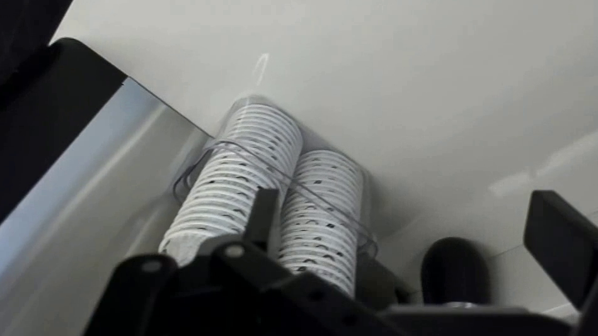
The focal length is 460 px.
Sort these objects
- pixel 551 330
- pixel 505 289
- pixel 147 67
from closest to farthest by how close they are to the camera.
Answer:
pixel 551 330, pixel 147 67, pixel 505 289

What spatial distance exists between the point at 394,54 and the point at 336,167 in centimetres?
14.7

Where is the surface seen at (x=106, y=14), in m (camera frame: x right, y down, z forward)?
(-0.201, -0.161, 0.486)

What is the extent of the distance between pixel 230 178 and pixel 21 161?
0.586 ft

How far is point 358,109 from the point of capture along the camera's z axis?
51.3 centimetres

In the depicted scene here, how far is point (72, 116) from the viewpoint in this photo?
46.4cm

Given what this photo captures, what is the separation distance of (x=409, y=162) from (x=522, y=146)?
4.94 inches

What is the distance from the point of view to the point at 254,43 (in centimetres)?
48.2

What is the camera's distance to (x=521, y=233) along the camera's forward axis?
59.1 cm

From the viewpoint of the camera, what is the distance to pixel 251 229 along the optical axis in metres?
0.130

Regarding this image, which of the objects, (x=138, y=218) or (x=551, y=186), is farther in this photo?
(x=551, y=186)

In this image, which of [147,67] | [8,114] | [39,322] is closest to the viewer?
[39,322]

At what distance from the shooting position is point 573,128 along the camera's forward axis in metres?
0.479

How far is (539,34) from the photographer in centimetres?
42.2

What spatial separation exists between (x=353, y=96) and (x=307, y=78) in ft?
0.175

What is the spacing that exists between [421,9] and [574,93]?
0.589ft

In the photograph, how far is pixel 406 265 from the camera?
0.678 meters

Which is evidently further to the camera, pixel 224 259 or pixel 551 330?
pixel 224 259

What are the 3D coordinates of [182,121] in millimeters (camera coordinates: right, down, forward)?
(-141, -57, 565)

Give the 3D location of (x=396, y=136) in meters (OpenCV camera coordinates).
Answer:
(0.112, -0.037, 0.529)

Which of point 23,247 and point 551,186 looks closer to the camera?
point 23,247

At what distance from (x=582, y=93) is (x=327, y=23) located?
264mm

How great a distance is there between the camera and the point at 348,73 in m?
0.486
